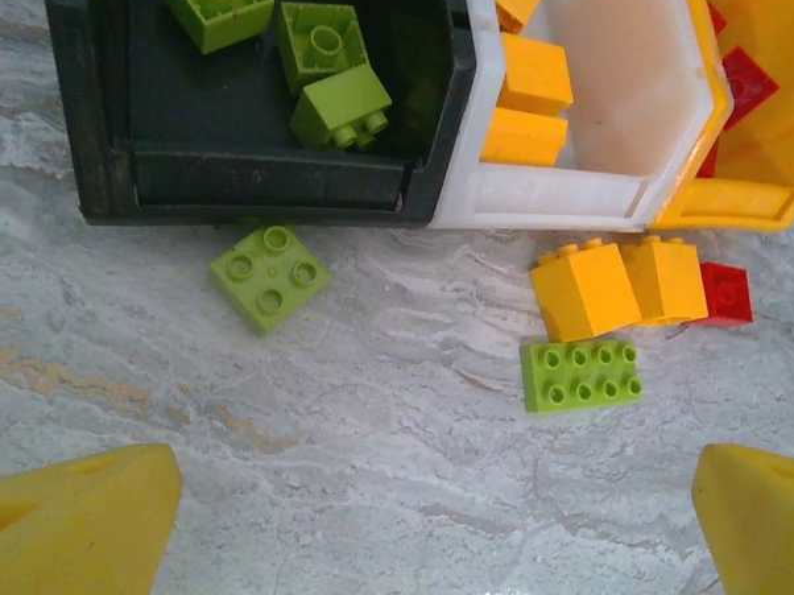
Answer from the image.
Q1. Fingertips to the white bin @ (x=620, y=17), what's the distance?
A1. 10.1 inches

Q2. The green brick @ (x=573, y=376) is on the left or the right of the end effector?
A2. Right

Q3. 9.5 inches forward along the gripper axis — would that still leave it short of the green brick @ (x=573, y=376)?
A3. No

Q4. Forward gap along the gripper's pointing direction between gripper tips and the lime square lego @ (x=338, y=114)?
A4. 5.4 inches

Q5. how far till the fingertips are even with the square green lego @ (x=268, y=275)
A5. 4.0 inches

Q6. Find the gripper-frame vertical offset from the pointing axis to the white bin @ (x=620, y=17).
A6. 3.1 inches up

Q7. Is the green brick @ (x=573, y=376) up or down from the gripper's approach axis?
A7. Down

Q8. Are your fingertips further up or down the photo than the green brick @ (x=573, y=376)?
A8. Down

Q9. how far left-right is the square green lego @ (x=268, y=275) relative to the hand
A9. 2.4 inches left

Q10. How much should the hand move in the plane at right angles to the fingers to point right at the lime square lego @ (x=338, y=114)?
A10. 1.5 inches left; 1.7 inches up

